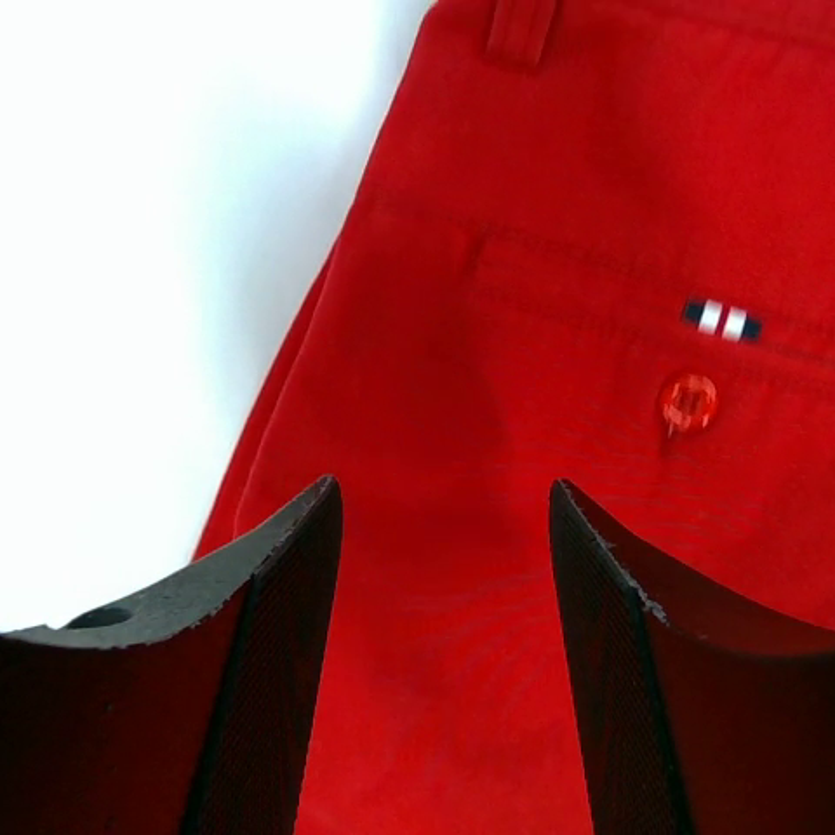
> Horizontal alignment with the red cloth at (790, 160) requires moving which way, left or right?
Looks like right.
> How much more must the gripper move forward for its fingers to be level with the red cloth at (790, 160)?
The red cloth at (790, 160): 7.0 centimeters.
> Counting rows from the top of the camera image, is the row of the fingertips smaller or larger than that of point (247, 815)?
The row number is smaller for the fingertips.
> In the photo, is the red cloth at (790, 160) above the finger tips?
Yes.
